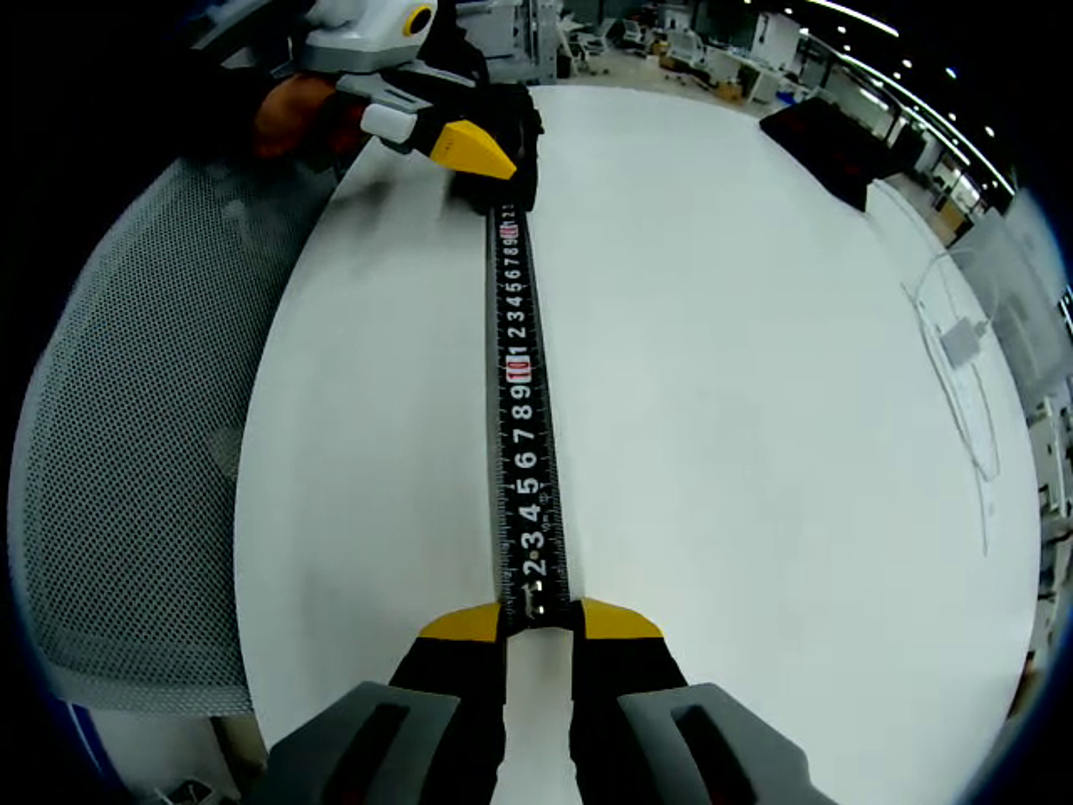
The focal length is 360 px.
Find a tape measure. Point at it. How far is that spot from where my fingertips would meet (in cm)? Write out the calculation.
Where the fingertips would meet: pixel (549, 591), depth ≈ 12.5 cm
Tape measure: pixel (533, 586), depth ≈ 10.7 cm
Forward = object depth − fingertip depth = 10.7 − 12.5 = -1.8 cm
Right of the fingertips ≈ -0.6 cm
Down from the fingertips ≈ -1.1 cm
Distance = √(forward² + right² + down²) = √((-1.8)² + (-0.6)² + (-1.1)²) = 2.2 cm
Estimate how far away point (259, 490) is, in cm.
13.9
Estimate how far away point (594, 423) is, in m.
0.148
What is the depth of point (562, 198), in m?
0.204
